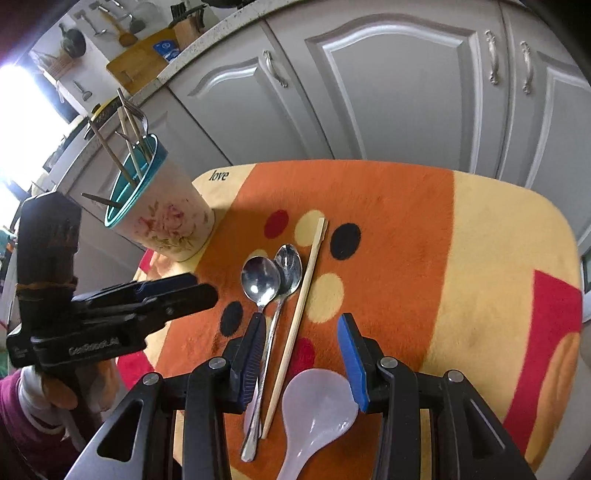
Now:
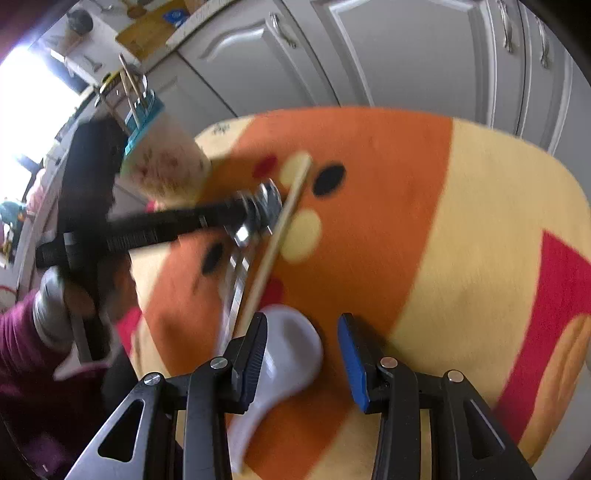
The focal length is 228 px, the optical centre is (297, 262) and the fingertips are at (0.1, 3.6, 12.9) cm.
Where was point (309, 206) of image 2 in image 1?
[329, 268]
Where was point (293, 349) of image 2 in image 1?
[329, 404]
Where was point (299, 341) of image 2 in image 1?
[334, 395]
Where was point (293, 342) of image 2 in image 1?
[329, 399]
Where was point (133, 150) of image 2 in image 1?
[136, 201]
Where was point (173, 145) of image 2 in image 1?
[179, 196]
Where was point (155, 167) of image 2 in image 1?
[161, 219]
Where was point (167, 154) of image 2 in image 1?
[173, 206]
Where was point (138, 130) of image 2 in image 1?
[140, 178]
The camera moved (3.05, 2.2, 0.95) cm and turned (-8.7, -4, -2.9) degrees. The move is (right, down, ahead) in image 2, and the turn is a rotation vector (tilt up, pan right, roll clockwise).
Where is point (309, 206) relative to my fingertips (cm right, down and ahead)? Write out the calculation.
Same point in image 1: (329, 268)
Lens distortion: small
Without the rotation = (329, 268) rotated by (8.7, 4, 2.9) degrees = (346, 235)
Parallax in x = 346 - 309 = 37 px
Pixels from centre = 346 - 297 = 49 px
Depth = (focal length × move right - pixels from centre × move ahead) / parallax = (228 × 3.05 - 49 × 0.95) / 37 = (695.4 - 46.55) / 37 = 648.85 / 37 = 17.5 cm
Right of the camera = (x - centre x) × depth / focal length = (309 - 297) × 17.5 / 228 = 0.9 cm
Down from the camera = (y - centre y) × depth / focal length = (206 - 262) × 17.5 / 228 = -4.3 cm
Offset = (right, down, depth) - fingertips = (0.9, -4.3, 17.5) - (0.1, 3.6, 12.9) = (0.8, -7.9, 4.6) cm
Between the fingers? no
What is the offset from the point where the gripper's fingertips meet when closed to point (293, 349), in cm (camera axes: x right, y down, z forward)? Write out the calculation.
Same point in image 1: (329, 404)
Lens distortion: too large to triangulate
Depth by eye ≈ 13.5 cm
Right of the camera ≈ -0.3 cm
Down from the camera ≈ 5.4 cm
Offset = (right, down, depth) - fingertips = (-0.3, 5.4, 13.5) - (0.1, 3.6, 12.9) = (-0.4, 1.8, 0.6) cm
Between the fingers? no
